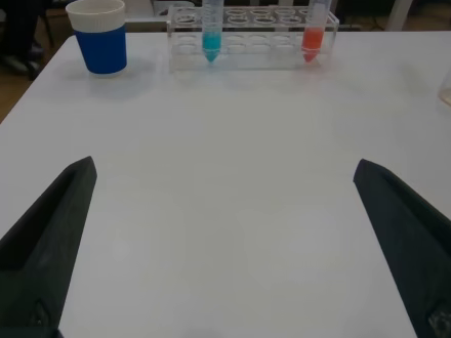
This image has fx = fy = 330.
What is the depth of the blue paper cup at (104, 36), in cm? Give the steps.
Actual span ≈ 6.2 cm
Endpoints: (77, 38), (124, 36)
Span in the image = √((124 - 77)² + (38 - 36)²) = 47 px
Distance = focal length · actual span / span in the image = 330 · 6.2 / 47 = 43.5 cm
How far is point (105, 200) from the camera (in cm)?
30.8
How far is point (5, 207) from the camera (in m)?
0.302
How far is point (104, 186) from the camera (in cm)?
32.1
